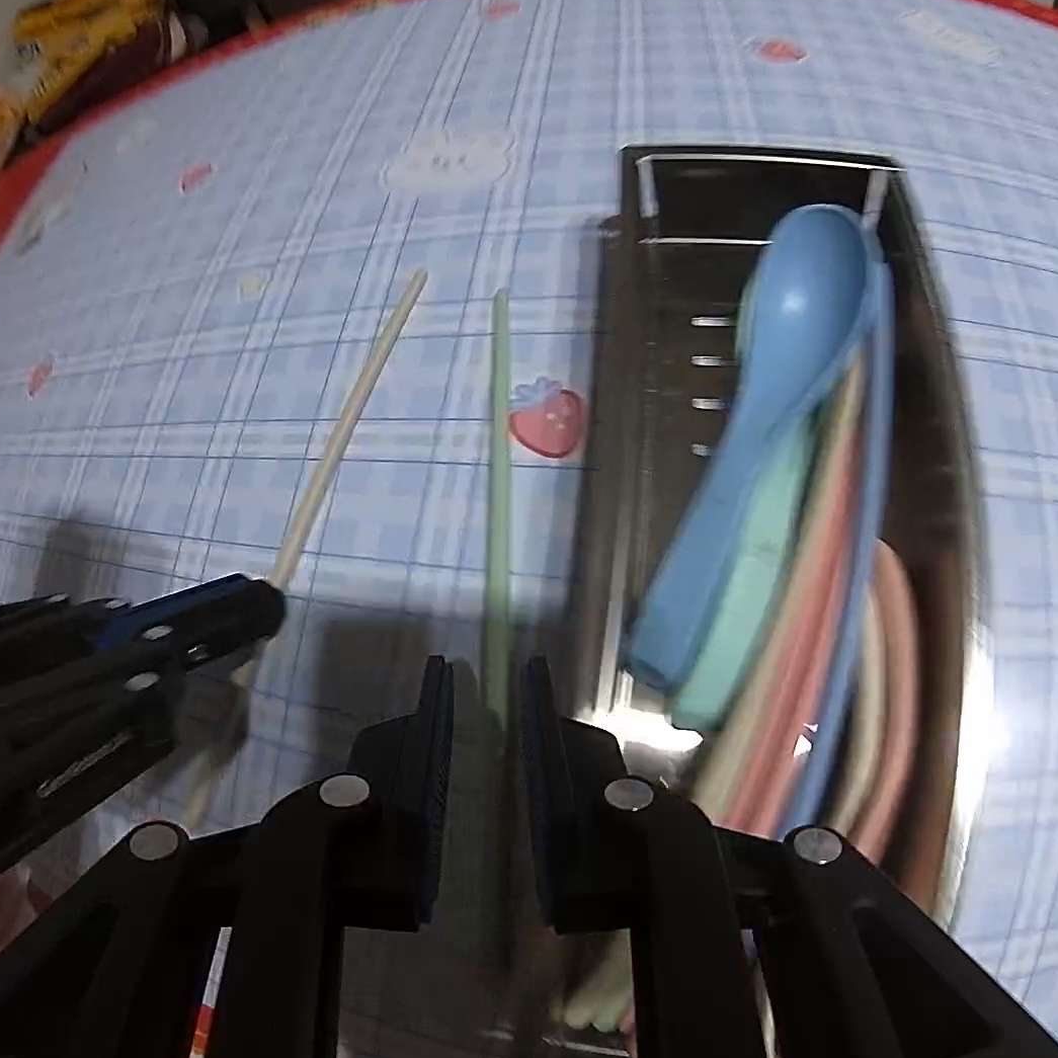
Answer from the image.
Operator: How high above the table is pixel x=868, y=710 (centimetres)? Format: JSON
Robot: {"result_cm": 2.1}
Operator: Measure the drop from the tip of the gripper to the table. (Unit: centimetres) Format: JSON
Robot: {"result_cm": 4.6}
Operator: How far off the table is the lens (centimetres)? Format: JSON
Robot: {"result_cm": 17.5}
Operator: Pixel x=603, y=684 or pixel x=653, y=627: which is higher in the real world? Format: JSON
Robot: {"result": "pixel x=603, y=684"}
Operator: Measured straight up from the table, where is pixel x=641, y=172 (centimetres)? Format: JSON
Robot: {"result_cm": 3.9}
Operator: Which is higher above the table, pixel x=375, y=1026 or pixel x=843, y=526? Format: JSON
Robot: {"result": "pixel x=843, y=526"}
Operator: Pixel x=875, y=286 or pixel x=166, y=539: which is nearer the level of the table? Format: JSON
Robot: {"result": "pixel x=166, y=539"}
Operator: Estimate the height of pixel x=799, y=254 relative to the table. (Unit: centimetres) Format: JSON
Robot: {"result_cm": 3.2}
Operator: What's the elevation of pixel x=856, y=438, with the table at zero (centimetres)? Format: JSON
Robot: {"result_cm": 2.4}
